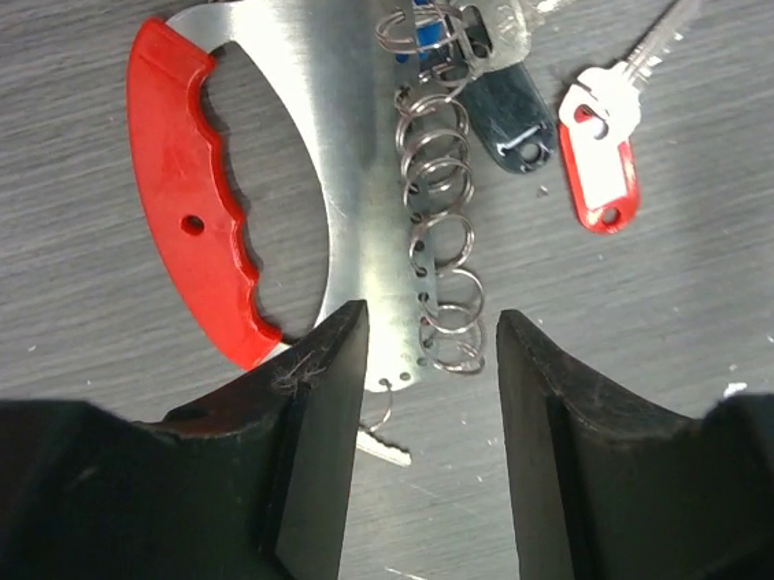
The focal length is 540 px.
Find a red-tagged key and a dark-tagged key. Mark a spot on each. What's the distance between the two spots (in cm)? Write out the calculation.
Red-tagged key: at (603, 162), depth: about 17.3 cm
Dark-tagged key: at (507, 121), depth: about 16.4 cm
Offset in the image plane: about 3.4 cm
Depth offset = 17.3 - 16.4 = 0.9 cm
Total distance = sqrt(offset in the image plane^2 + depth offset^2) = sqrt(3.4^2 + 0.9^2) = 3.5 cm
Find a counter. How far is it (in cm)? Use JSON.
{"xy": [767, 306], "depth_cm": 20.9}
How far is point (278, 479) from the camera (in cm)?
6.8
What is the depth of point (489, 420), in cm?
22.3
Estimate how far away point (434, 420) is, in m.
0.22
